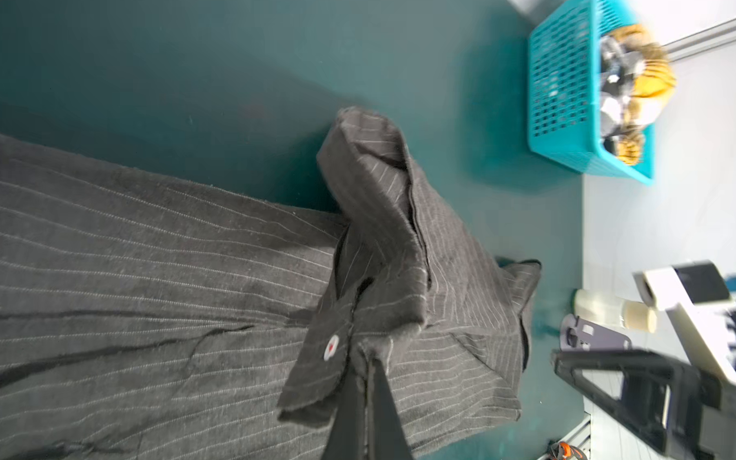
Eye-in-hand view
Of the point at (x=427, y=397) and the point at (x=256, y=280), is the latter farther from the camera?
no

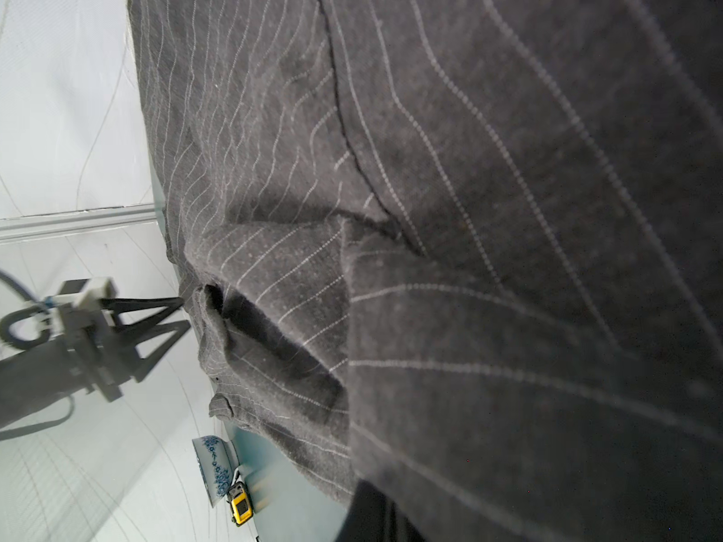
Of the point at (x=36, y=318) and the point at (x=281, y=137), is the latter farther from the camera?
no

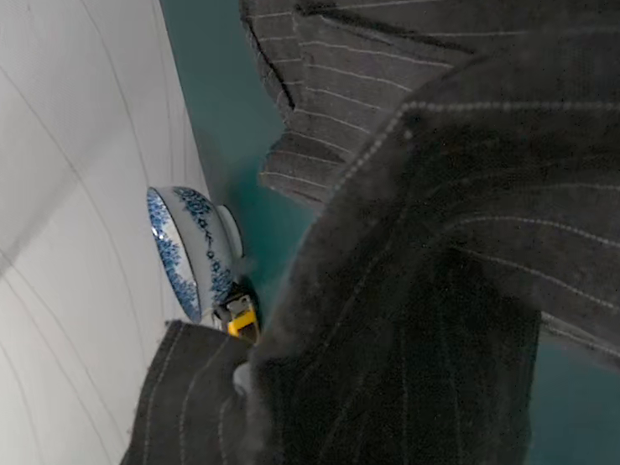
Of the point at (x=78, y=392) and the point at (x=468, y=27), is the latter farther from the camera?
no

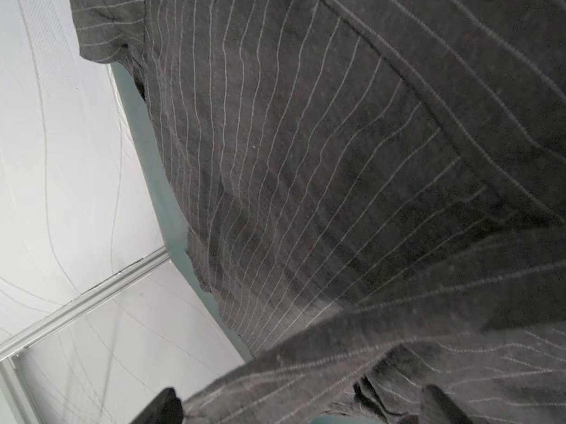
Of the point at (x=517, y=12) and the point at (x=5, y=102), is the latter farther from the camera?
yes

